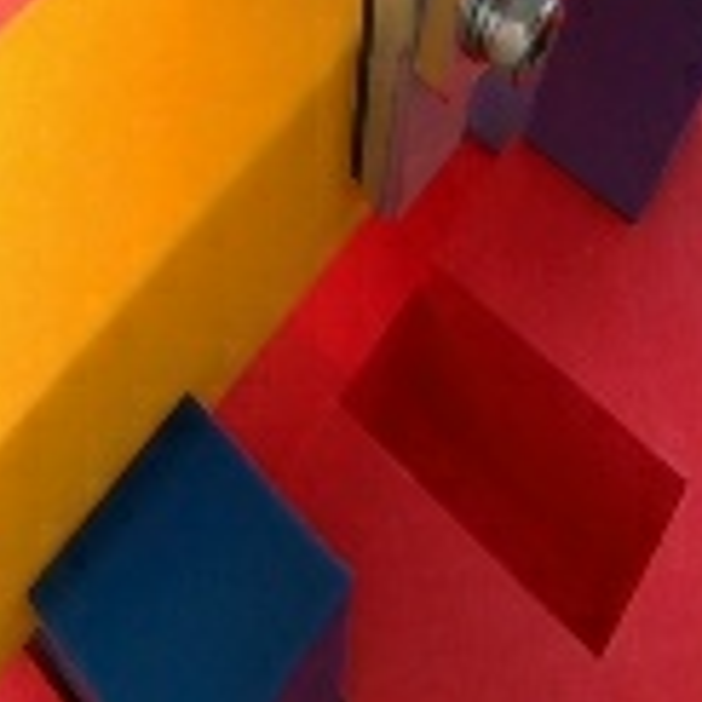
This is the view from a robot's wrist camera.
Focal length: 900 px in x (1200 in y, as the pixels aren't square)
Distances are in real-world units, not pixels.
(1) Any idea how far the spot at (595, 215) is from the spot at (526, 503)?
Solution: Somewhere around 5.6 cm.
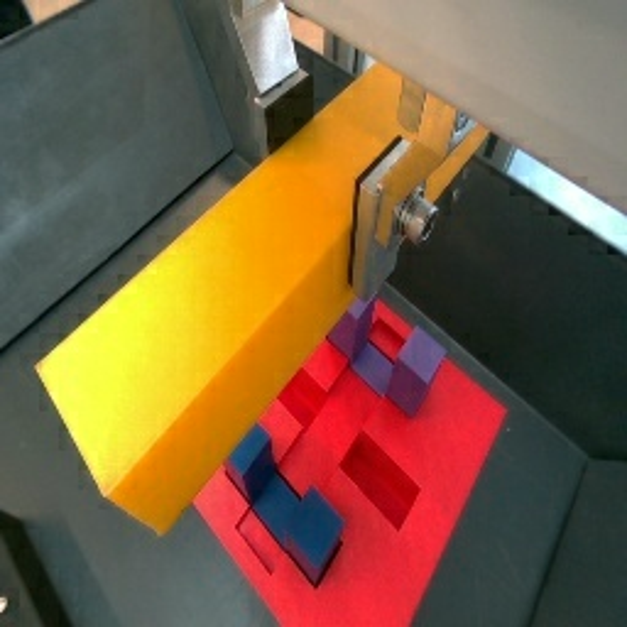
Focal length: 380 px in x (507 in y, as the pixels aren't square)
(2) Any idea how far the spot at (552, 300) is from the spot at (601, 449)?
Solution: Somewhere around 13.3 cm.
